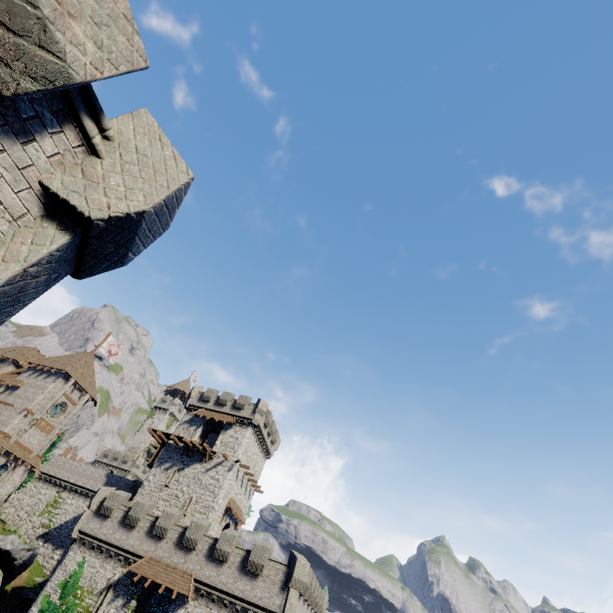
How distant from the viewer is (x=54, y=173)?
348 cm

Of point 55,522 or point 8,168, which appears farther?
point 55,522

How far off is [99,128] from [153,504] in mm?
35076

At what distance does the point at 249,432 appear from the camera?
40150 mm

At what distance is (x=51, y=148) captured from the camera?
3.44 m

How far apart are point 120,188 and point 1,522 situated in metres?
57.3

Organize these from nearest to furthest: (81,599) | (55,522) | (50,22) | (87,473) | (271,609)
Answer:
(50,22) < (271,609) < (81,599) < (55,522) < (87,473)

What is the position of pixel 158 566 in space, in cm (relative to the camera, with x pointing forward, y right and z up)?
(2572, -1199, -2095)

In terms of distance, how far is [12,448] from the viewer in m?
34.1

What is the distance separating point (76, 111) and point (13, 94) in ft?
2.64

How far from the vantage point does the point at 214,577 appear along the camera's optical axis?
25.0m

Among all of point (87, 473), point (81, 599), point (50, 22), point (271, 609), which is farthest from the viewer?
point (87, 473)

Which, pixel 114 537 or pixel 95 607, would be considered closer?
pixel 95 607

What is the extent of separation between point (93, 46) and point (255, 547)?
3160cm

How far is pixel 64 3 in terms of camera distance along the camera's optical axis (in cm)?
293

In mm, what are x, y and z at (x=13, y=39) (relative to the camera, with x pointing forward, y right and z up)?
(2712, -2533, 2302)

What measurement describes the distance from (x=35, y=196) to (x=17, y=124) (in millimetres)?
683

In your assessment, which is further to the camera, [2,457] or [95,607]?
[2,457]

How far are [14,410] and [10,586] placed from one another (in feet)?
59.2

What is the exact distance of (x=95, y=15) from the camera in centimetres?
322

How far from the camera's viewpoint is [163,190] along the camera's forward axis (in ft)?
14.1

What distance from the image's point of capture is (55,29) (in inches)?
114

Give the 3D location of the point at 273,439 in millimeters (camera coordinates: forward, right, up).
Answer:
(46157, -4929, -19126)
